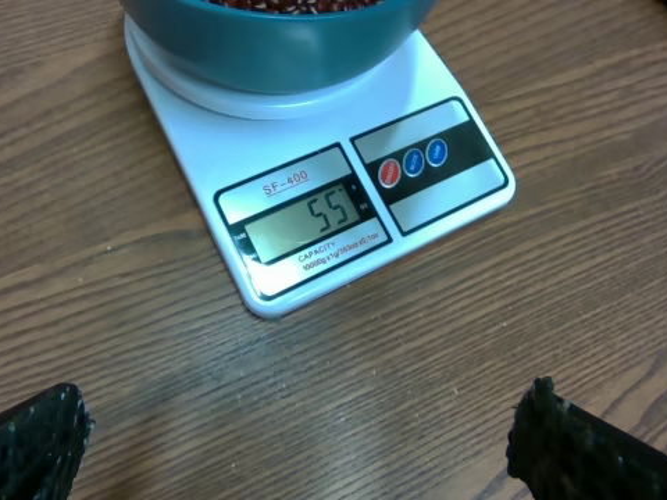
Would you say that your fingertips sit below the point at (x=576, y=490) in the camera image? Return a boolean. False.
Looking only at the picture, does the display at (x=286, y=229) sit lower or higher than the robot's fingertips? Higher.
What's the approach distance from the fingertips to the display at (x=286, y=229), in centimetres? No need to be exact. 12 centimetres.
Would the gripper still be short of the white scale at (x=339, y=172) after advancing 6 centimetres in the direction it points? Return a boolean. True
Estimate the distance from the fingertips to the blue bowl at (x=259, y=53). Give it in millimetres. 126 millimetres.
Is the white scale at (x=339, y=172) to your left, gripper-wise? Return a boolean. False
